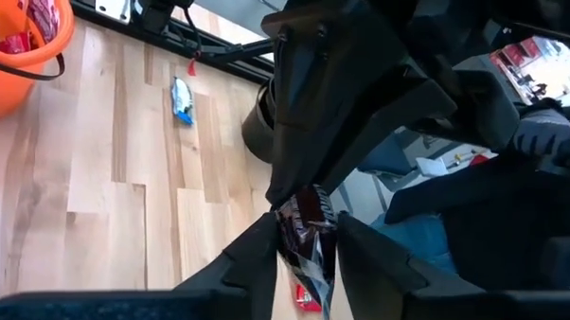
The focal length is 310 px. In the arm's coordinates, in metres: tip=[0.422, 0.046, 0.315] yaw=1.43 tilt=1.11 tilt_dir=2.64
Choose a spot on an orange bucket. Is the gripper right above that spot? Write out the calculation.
Orange bucket: at (7, 72)
Spot straight below the gripper: (308, 226)
Offset right in the image ≈ -0.163 m
Offset up in the image ≈ 0.167 m
Image right, in the arm's axes = (cos(yaw), sin(yaw)) = (cos(1.43), sin(1.43)) = (0.140, 0.990)
Image up, in the arm's axes = (-sin(yaw), cos(yaw)) = (-0.990, 0.140)
Move = offset right × image right + offset up × image up = -0.163 × (0.140, 0.990) + 0.167 × (-0.990, 0.140) = (-0.188, -0.138) m
New position = tip + move = (0.422, 0.046) + (-0.188, -0.138) = (0.234, -0.092) m
Distance to move = √((-0.188)² + (-0.138)²) = 0.233 m
Lined up (within 0.02 m)? 0.233 ≥ 0.02, so no
